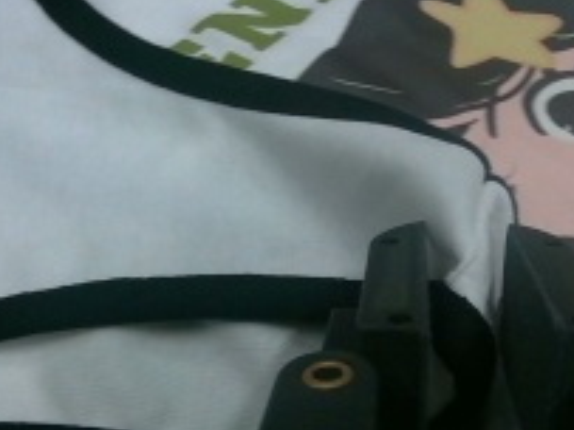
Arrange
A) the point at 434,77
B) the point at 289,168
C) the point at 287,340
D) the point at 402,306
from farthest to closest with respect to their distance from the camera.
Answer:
the point at 434,77 → the point at 289,168 → the point at 287,340 → the point at 402,306

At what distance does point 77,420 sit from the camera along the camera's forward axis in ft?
0.32

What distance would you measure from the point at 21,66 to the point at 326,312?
0.333ft

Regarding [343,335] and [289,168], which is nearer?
[343,335]

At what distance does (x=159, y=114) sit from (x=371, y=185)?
0.05m

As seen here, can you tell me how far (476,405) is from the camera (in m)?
0.09

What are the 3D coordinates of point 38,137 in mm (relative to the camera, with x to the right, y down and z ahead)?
(-50, -16, 137)

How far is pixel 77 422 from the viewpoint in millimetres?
97

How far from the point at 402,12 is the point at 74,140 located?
8.9 centimetres

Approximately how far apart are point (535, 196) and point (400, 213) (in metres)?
0.04

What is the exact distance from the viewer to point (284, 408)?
0.209 ft

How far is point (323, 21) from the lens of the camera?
0.17m

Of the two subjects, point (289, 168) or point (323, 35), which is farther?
point (323, 35)

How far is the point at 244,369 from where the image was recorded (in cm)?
9.7

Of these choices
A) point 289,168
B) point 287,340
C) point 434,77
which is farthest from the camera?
point 434,77

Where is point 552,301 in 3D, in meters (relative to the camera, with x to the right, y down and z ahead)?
(0.033, 0.011, 0.073)

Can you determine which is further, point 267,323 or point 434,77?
point 434,77

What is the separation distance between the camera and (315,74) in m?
0.15

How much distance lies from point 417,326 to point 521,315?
2.0 centimetres

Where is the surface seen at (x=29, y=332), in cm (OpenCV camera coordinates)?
(-3.9, 1.9, 10.5)

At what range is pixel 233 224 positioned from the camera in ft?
0.38

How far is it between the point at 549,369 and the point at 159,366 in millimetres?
59

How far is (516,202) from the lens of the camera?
0.13 metres
